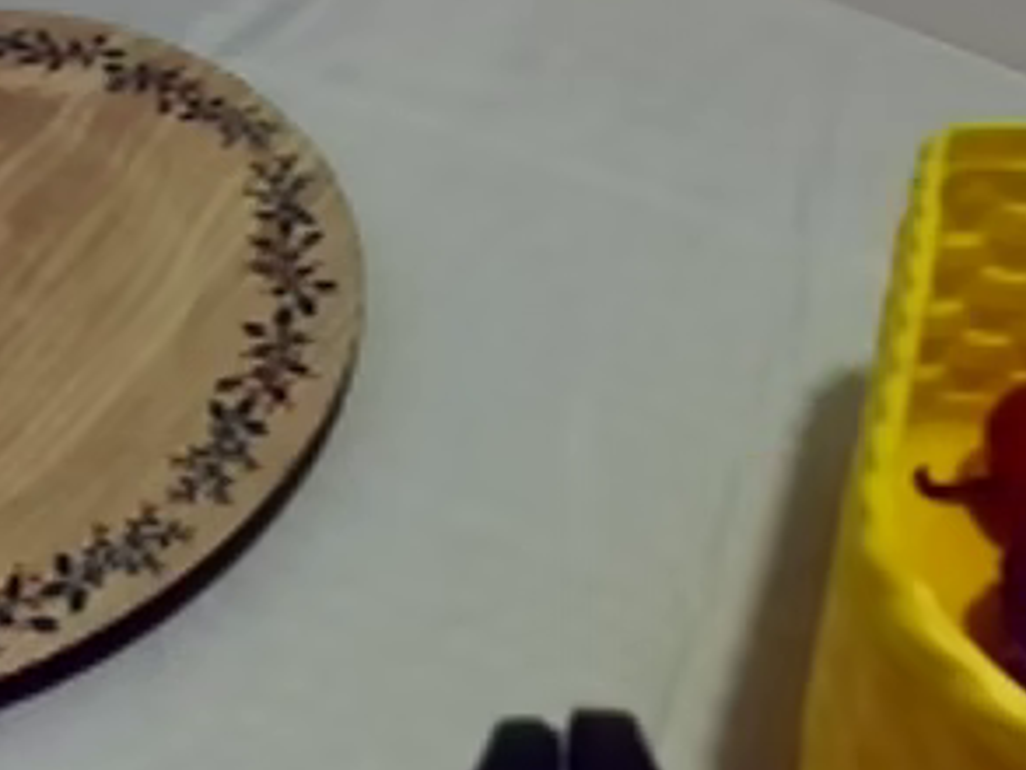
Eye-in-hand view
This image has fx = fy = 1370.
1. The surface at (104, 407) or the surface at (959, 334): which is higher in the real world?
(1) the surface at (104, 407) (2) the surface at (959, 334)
2
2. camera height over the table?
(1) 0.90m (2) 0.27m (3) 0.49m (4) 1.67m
2
